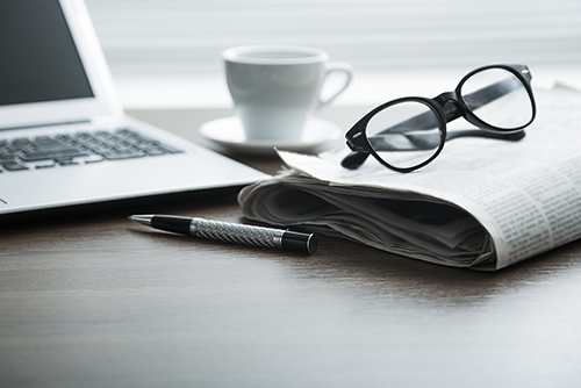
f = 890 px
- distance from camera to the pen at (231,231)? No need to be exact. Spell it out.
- Fifty-eight centimetres.
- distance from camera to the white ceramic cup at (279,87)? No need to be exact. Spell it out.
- Seventy-eight centimetres.
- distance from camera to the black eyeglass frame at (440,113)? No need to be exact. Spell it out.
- Sixty-two centimetres.
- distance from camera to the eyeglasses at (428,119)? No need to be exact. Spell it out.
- Sixty-six centimetres.
